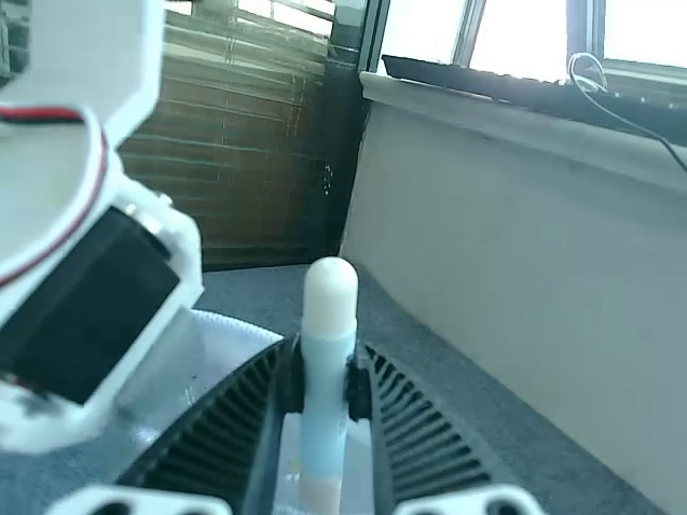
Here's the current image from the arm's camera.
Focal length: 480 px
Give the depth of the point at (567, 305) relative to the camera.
44.5 cm.
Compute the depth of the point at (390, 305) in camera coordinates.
62.9 cm.
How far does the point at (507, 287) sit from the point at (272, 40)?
39.1 cm.
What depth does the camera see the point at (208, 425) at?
9.2 cm.
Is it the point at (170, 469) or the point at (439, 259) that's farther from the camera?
The point at (439, 259).
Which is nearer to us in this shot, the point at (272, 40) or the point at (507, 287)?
The point at (507, 287).
